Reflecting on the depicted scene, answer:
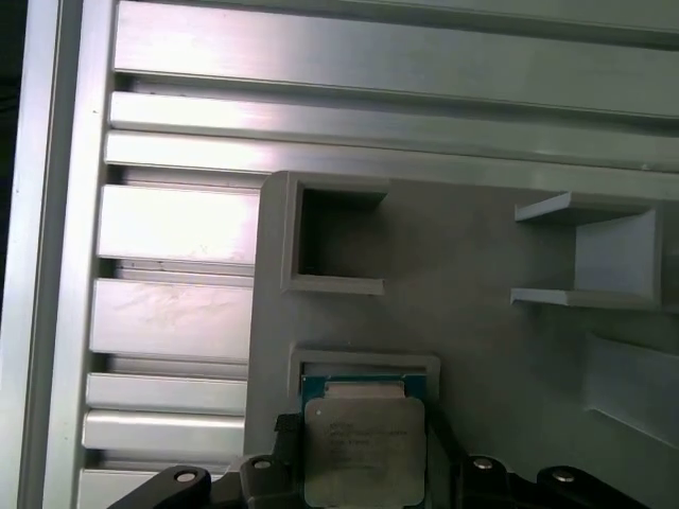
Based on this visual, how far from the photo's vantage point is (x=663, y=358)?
141 millimetres

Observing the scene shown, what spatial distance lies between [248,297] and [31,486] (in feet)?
0.39

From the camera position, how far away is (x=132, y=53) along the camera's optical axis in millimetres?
179

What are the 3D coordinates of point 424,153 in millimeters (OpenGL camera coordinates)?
(38, 46, -184)

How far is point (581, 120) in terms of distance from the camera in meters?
0.19

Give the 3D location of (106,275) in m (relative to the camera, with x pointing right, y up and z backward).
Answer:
(-0.099, -0.007, -0.180)

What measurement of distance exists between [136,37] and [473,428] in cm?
22.0

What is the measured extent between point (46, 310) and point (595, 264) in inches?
8.91

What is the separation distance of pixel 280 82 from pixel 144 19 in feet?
0.21

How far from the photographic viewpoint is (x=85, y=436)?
0.573 ft

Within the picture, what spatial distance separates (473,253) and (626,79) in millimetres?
109

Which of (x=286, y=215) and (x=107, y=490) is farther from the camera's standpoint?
(x=107, y=490)

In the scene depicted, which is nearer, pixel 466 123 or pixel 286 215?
pixel 286 215

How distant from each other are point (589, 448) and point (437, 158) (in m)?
0.14

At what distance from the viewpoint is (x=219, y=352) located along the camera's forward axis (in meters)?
0.18

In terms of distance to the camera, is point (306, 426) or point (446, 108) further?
point (446, 108)

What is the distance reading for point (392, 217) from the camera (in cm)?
17.6

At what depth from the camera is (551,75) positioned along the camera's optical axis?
18.7 cm

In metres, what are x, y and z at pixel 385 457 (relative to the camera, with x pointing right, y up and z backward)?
(0.016, -0.067, -0.141)

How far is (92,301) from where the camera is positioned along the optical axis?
177 millimetres

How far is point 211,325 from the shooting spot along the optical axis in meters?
0.18
